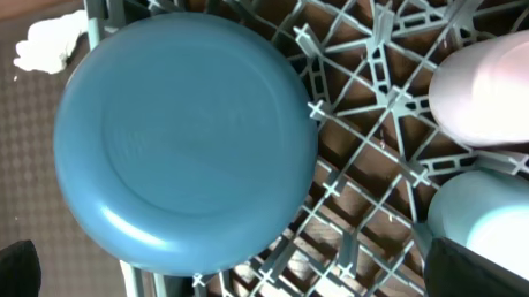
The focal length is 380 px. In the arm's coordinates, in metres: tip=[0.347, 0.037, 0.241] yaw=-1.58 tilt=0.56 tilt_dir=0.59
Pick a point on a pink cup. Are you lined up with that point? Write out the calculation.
Pink cup: at (516, 89)
Where the gripper would land: (327, 182)
Error right in the picture ≈ 0.106 m
Error up in the picture ≈ 0.062 m
Picture right, in the arm's axes = (cos(yaw), sin(yaw)) = (cos(-1.58), sin(-1.58)) = (-0.009, -1.000)
Picture up, in the arm's axes = (-sin(yaw), cos(yaw)) = (1.000, -0.009)
Move = error right × picture right + error up × picture up = 0.106 × (-0.009, -1.000) + 0.062 × (1.000, -0.009) = (0.061, -0.107) m
Goal = tip + move = (0.347, 0.037) + (0.061, -0.107) = (0.408, -0.070) m
Distance to move = √(0.061² + (-0.107)²) = 0.123 m
Lined up (within 0.02 m)? 0.123 ≥ 0.02, so no
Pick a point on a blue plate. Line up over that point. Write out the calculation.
Blue plate: at (186, 130)
Where the gripper would land: (327, 182)
Error right in the picture ≈ -0.082 m
Error up in the picture ≈ 0.040 m
Picture right, in the arm's axes = (cos(yaw), sin(yaw)) = (cos(-1.58), sin(-1.58)) = (-0.009, -1.000)
Picture up, in the arm's axes = (-sin(yaw), cos(yaw)) = (1.000, -0.009)
Move = error right × picture right + error up × picture up = -0.082 × (-0.009, -1.000) + 0.040 × (1.000, -0.009) = (0.041, 0.082) m
Goal = tip + move = (0.347, 0.037) + (0.041, 0.082) = (0.388, 0.119) m
Distance to move = √(0.041² + 0.082²) = 0.092 m
Lined up before the move (within 0.02 m)? 0.092 ≥ 0.02, so no
